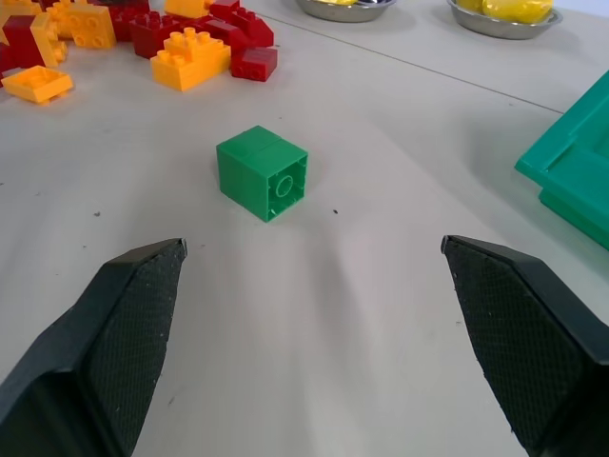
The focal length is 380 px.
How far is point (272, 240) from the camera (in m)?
0.191
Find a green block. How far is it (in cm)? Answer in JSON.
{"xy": [261, 167], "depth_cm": 18.5}
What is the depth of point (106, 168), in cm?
22.2
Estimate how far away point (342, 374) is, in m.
0.143
